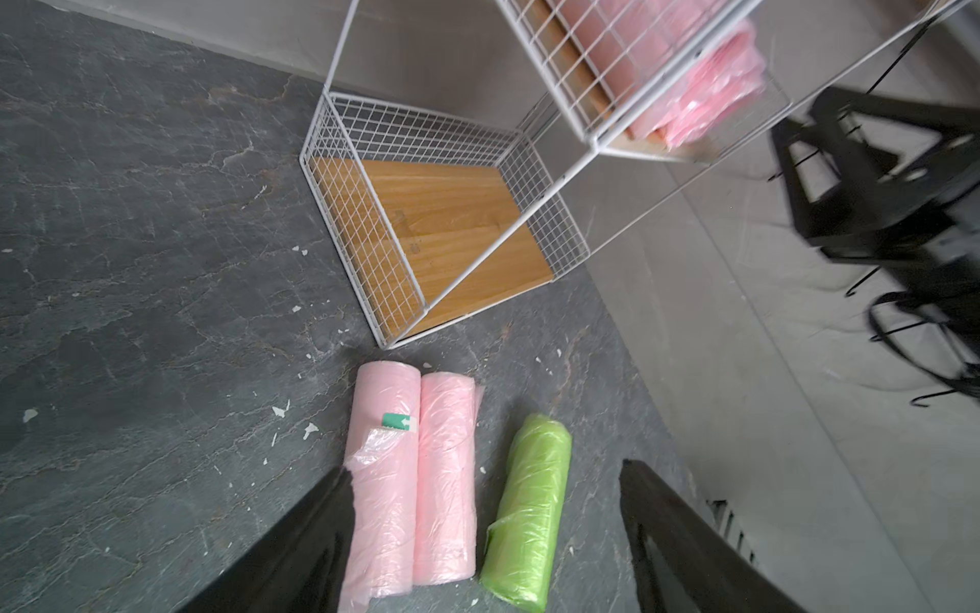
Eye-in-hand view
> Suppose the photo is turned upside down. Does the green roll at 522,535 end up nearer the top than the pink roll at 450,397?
Yes
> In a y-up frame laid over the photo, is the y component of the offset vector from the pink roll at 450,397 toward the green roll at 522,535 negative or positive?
Negative
